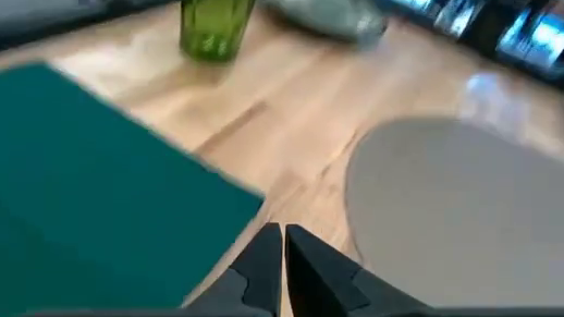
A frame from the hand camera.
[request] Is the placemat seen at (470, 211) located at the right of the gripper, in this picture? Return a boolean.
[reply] True
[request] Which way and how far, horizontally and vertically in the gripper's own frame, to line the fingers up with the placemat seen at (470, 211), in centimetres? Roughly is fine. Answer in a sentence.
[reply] Aligning the claw with the placemat seen at (470, 211) in the gripper's frame takes 18 centimetres right and 7 centimetres down.
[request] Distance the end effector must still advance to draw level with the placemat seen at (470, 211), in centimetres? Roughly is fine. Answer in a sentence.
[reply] Along the tool axis, the placemat seen at (470, 211) sits beyond the tool tip by 18 centimetres.
